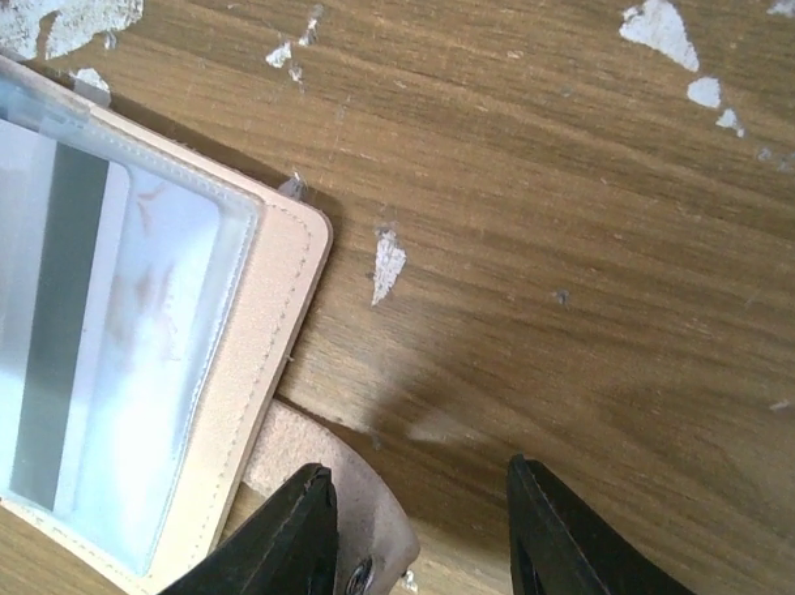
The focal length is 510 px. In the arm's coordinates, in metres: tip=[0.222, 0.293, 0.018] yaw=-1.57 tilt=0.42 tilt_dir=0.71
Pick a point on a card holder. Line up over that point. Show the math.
Card holder: at (161, 273)
Spot straight below the gripper: (431, 475)
Offset right in the picture ≈ -0.055 m
Offset up in the picture ≈ 0.040 m
Picture right, in the arm's axes = (cos(yaw), sin(yaw)) = (cos(-1.57), sin(-1.57)) = (0.001, -1.000)
Picture up, in the arm's axes = (-sin(yaw), cos(yaw)) = (1.000, 0.001)
Move = offset right × picture right + offset up × picture up = -0.055 × (0.001, -1.000) + 0.040 × (1.000, 0.001) = (0.040, 0.055) m
New position = tip + move = (0.222, 0.293) + (0.040, 0.055) = (0.262, 0.348) m
Length of the move = √(0.040² + 0.055²) = 0.068 m
Lined up before the move (within 0.02 m)? 0.068 ≥ 0.02, so no
